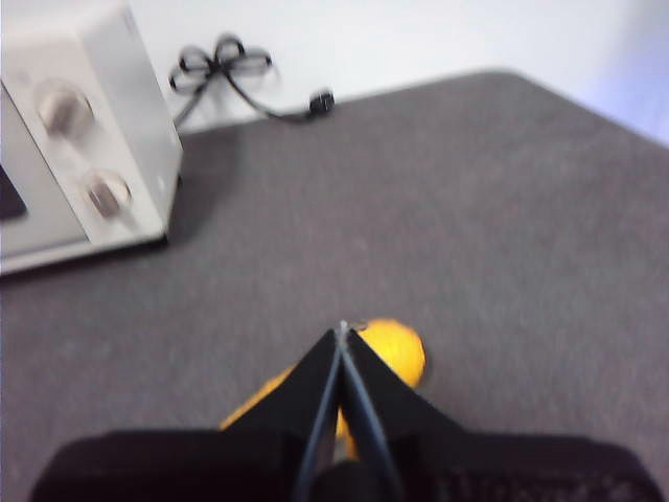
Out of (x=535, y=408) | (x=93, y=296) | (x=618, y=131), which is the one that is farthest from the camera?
(x=618, y=131)

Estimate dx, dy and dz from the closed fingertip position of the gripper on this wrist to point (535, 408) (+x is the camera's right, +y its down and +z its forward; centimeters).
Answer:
(11.0, 6.2, 14.8)

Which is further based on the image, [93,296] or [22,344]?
[93,296]

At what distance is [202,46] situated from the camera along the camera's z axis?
69.4 cm

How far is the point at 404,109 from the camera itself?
694 mm

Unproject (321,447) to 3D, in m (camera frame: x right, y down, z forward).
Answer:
(-0.004, 0.040, 0.095)

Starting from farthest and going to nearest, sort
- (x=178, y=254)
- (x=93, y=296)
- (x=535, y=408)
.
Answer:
1. (x=178, y=254)
2. (x=93, y=296)
3. (x=535, y=408)

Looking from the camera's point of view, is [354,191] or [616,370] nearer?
[616,370]

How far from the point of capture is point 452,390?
0.945ft

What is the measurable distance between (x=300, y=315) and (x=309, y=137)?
0.358m

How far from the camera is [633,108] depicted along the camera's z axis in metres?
0.924

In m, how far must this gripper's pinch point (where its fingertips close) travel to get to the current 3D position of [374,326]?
0.173

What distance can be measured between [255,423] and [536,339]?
27.5cm

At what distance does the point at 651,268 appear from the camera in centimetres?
35.4

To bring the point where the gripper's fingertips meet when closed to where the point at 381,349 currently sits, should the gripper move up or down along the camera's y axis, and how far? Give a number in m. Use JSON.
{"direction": "down", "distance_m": 0.029}

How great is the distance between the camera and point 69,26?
32.9 centimetres

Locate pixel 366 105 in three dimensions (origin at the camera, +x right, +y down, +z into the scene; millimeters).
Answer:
(37, -225, 734)

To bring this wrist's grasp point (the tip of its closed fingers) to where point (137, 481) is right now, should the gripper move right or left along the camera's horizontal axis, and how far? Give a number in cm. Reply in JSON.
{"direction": "left", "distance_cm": 2.4}

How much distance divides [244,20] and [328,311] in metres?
0.519

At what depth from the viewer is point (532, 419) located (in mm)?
266

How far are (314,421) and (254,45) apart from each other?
0.721 m

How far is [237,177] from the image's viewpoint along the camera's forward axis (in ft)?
1.894

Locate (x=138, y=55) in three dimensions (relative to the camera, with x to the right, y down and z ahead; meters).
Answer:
(-0.208, -0.197, 0.482)

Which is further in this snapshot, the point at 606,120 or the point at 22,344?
the point at 606,120

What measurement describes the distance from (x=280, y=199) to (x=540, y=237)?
0.267 m

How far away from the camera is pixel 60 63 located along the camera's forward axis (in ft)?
1.097

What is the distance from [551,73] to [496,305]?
664 mm
